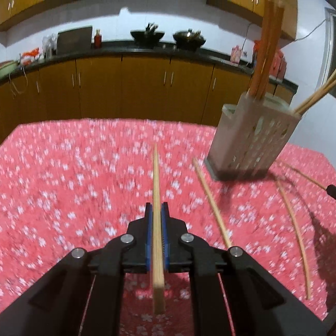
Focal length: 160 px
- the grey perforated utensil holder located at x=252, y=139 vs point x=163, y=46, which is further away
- It's point x=163, y=46.
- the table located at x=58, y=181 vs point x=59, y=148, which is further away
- It's point x=59, y=148.
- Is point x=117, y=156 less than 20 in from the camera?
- Yes.
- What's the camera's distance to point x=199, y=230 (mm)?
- It's roughly 184 mm from the lens.
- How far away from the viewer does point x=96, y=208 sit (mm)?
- Depth: 182 mm.
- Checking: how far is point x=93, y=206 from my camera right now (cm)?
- About 18.3 cm.
